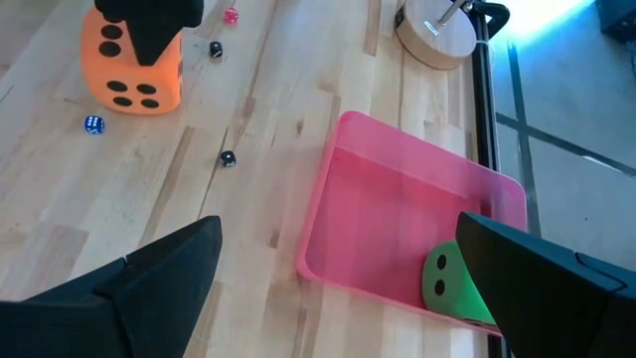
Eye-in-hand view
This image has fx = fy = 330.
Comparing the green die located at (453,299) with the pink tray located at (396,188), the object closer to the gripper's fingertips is the green die.
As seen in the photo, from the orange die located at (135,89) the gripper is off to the right.
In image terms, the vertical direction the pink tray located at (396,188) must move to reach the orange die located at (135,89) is up.
